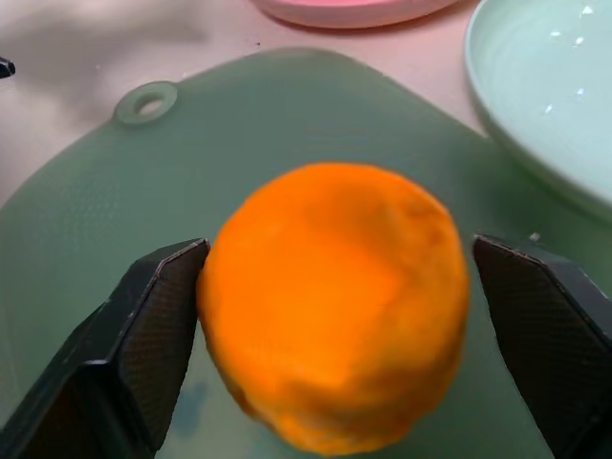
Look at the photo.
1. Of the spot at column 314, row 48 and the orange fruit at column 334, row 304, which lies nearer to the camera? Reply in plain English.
Depth-wise, of the spot at column 314, row 48 and the orange fruit at column 334, row 304, the nearer is the orange fruit at column 334, row 304.
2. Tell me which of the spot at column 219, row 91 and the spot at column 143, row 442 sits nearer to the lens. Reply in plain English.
Depth-wise, of the spot at column 219, row 91 and the spot at column 143, row 442, the nearer is the spot at column 143, row 442.
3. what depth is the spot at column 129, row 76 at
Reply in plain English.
Measured from the camera, the spot at column 129, row 76 is 0.233 metres away.
